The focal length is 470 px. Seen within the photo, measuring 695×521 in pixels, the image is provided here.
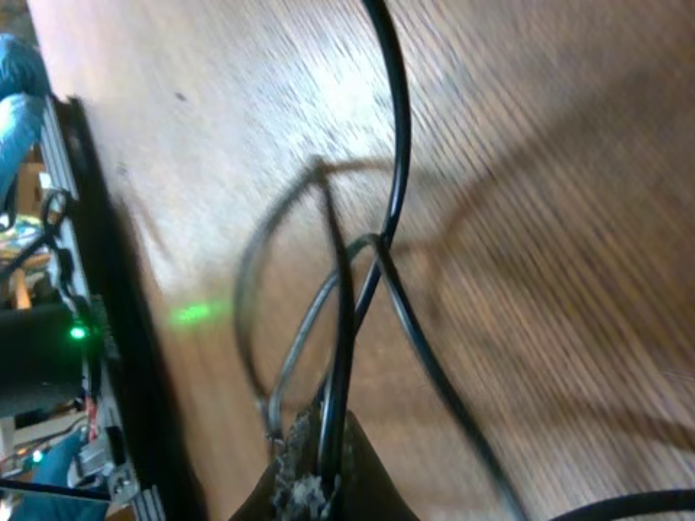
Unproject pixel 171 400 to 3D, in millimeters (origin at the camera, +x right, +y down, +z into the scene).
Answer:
(-105, 83, 277)

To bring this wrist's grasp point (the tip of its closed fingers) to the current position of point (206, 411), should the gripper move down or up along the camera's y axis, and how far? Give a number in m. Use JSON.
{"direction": "down", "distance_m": 0.044}

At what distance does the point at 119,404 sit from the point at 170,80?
0.183 meters

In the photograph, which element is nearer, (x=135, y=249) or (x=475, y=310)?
(x=475, y=310)

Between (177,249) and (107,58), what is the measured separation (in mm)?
156

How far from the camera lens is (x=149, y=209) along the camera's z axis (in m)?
0.272

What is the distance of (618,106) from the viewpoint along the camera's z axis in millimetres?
89

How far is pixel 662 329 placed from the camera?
0.088 m

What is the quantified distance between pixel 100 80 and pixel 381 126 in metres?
0.273

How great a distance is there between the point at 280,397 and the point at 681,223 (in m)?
0.147

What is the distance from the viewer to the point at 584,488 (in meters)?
0.101

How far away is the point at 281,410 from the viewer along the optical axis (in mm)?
187

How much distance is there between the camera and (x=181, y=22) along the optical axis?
0.716 feet

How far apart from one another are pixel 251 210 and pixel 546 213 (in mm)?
120

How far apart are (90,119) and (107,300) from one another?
0.146 m

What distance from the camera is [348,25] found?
13.9 centimetres

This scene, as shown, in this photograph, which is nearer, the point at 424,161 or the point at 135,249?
the point at 424,161

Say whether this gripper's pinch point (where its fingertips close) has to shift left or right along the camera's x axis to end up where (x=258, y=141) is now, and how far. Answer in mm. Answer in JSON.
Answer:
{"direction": "left", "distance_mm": 31}

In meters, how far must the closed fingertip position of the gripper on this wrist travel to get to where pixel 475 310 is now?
0.047

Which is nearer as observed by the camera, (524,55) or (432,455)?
(524,55)

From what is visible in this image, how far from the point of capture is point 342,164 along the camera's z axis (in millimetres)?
147

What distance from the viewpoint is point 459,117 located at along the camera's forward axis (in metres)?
0.115

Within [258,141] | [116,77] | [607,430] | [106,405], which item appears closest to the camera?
[607,430]

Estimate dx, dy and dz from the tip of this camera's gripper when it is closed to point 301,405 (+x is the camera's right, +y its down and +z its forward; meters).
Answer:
(-0.014, 0.020, 0.081)

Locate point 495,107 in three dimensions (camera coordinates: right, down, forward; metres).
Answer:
(0.034, -0.035, 0.108)

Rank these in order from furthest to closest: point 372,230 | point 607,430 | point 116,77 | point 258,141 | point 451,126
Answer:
point 116,77 > point 258,141 > point 372,230 > point 451,126 > point 607,430

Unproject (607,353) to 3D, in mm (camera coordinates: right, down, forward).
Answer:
(52, 19, 95)
